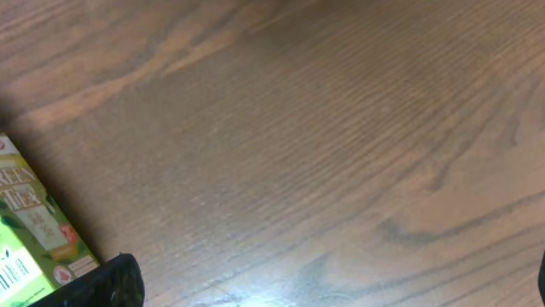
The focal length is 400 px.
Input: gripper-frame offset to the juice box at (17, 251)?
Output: 190 mm to the left / 89 mm down / 112 mm forward.
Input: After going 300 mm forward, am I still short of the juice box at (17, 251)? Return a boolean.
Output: false
